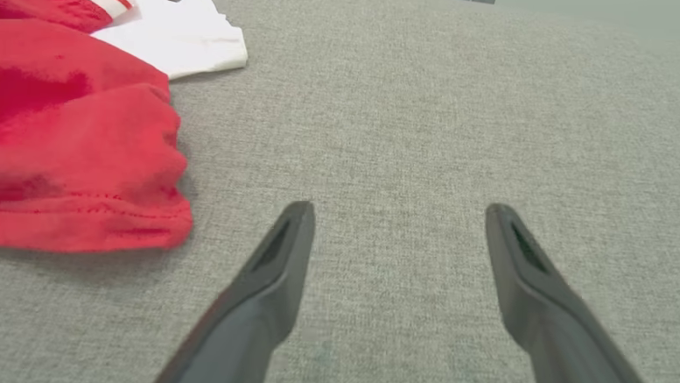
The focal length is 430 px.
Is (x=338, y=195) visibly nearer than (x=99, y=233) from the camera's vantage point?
No

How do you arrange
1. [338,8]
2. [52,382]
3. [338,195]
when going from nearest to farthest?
[52,382] < [338,195] < [338,8]

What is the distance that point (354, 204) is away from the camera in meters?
0.18

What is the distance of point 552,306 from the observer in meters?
0.07

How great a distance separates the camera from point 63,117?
0.539ft

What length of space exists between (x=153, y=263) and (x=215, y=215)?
2.9 cm

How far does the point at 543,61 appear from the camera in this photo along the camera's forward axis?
28.0 centimetres

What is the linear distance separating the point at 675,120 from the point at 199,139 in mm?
271

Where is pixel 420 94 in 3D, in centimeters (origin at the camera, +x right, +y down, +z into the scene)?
(4.6, -5.6, 24.1)

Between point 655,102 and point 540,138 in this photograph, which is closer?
point 540,138

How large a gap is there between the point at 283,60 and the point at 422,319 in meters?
0.18

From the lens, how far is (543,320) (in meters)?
0.07

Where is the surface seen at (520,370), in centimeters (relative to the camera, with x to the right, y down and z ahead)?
(6.2, 6.1, 13.9)

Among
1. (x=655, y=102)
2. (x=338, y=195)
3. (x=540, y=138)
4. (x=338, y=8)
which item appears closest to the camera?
(x=338, y=195)

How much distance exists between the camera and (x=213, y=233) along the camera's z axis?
0.17 meters

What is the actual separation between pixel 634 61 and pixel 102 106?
1.105 feet

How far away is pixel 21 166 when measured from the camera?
0.470 feet

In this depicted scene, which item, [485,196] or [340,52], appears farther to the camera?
[340,52]

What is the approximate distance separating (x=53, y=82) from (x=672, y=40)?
451 millimetres

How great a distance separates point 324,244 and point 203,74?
0.437 feet

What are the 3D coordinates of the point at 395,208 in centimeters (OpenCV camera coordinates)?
(2.4, 0.7, 18.2)

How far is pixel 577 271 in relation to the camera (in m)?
0.16

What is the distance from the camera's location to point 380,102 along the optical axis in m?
0.23
